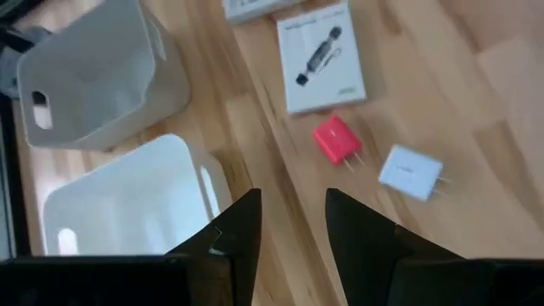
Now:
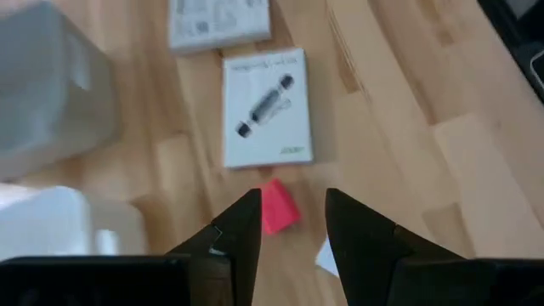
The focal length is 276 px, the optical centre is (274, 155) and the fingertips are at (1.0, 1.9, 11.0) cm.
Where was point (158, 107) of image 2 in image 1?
[222, 71]
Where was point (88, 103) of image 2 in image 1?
[170, 72]
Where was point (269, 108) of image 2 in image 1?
[323, 57]
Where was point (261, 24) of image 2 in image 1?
out of view
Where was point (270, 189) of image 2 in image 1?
[331, 125]
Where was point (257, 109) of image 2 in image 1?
[311, 60]
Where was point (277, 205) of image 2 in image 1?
[341, 136]
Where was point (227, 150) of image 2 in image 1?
[288, 97]
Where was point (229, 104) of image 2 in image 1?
[286, 59]
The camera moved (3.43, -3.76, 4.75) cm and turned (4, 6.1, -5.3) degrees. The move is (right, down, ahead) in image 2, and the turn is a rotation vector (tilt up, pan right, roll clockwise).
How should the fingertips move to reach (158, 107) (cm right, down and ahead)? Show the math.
Match in image 1: (222, 71)
Lens distortion: small
Corrected for the turn = (222, 71) rotated by (-4, -6.1, 5.3) degrees = (199, 84)
Parallax in x = 199 - 158 = 41 px
Pixels from centre = 199 - 274 = -75 px
Depth = (focal length * move right - pixels from centre * move ahead) / parallax = (276 * 3.43 - (-75) * 4.75) / 41 = (946.68 - (-356.25)) / 41 = 1302.93 / 41 = 31.8 cm
Right of the camera = (x - centre x) * depth / focal length = (158 - 274) * 31.8 / 276 = -13.4 cm
Down from the camera = (y - centre y) * depth / focal length = (107 - 155) * 31.8 / 276 = -5.5 cm
Offset = (right, down, depth) - fingertips = (-13.4, -5.5, 31.8) - (1.0, 1.9, 11.0) = (-14.4, -7.4, 20.8) cm
Would closing now pinch that exact spot? no
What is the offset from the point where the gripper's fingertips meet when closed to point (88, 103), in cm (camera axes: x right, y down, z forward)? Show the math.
Match in image 1: (170, 72)
Lens distortion: small
Corrected for the turn = (170, 72) rotated by (-4, -6.1, 5.3) degrees = (145, 79)
Parallax in x = 145 - 88 = 57 px
Pixels from centre = 145 - 274 = -129 px
Depth = (focal length * move right - pixels from centre * move ahead) / parallax = (276 * 3.43 - (-129) * 4.75) / 57 = (946.68 - (-612.75)) / 57 = 1559.43 / 57 = 27.4 cm
Right of the camera = (x - centre x) * depth / focal length = (88 - 274) * 27.4 / 276 = -18.5 cm
Down from the camera = (y - centre y) * depth / focal length = (103 - 155) * 27.4 / 276 = -5.2 cm
Offset = (right, down, depth) - fingertips = (-18.5, -5.2, 27.4) - (1.0, 1.9, 11.0) = (-19.5, -7.1, 16.4) cm
Would closing now pinch that exact spot? no
